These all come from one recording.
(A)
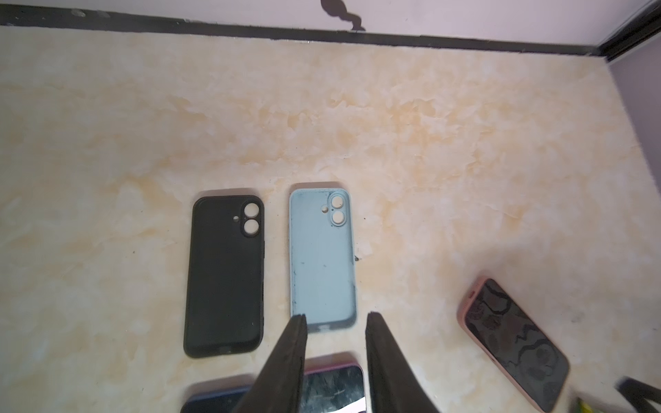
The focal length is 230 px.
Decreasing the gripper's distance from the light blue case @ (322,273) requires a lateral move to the left.
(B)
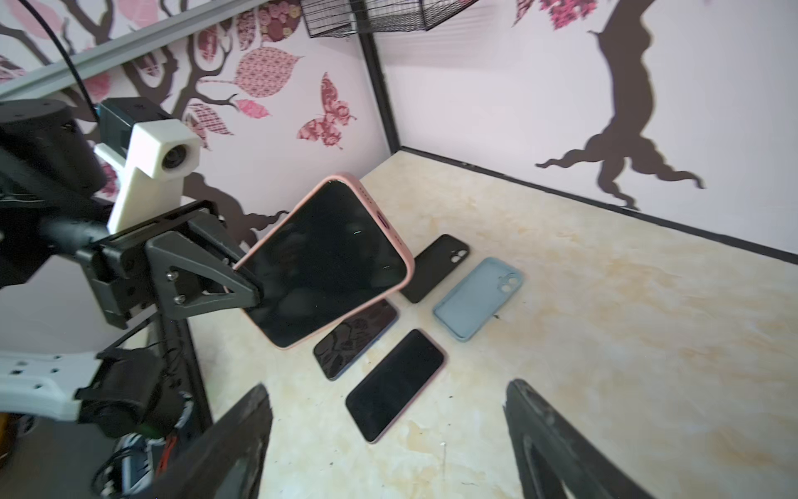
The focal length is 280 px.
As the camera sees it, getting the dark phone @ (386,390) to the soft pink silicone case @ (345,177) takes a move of 2.1 centimeters left, 23.1 centimeters up and 24.2 centimeters back.
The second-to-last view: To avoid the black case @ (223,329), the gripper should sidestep right.
